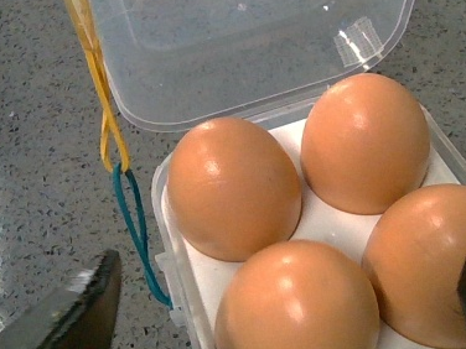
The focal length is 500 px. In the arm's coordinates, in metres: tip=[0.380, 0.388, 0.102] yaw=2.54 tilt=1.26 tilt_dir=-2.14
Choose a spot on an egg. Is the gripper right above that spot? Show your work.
Egg: pixel (296, 319)
Where the gripper would land: (284, 306)
Gap right in the picture ≈ 0.003 m
Gap up in the picture ≈ -0.003 m
Picture right, in the arm's axes = (cos(yaw), sin(yaw)) = (cos(2.54), sin(2.54)) = (-0.824, 0.566)
Picture up, in the arm's axes = (-sin(yaw), cos(yaw)) = (-0.566, -0.824)
Move = gap right × picture right + gap up × picture up = 0.003 × (-0.824, 0.566) + (-0.003) × (-0.566, -0.824) = (-0.001, 0.004) m
New position = tip + move = (0.380, 0.388) + (-0.001, 0.004) = (0.379, 0.392) m
Distance to move = √((-0.001)² + 0.004²) = 0.004 m
Lined up (within 0.02 m)? 0.004 < 0.02, so yes
